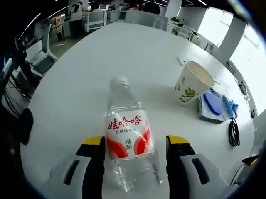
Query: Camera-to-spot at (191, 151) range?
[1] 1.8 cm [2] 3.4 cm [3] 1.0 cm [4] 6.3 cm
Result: 4
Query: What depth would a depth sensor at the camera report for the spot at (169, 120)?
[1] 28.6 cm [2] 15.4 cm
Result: 2
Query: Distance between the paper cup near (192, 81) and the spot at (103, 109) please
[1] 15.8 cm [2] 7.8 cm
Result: 1
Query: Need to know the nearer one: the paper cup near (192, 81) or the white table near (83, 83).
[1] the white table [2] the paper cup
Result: 2
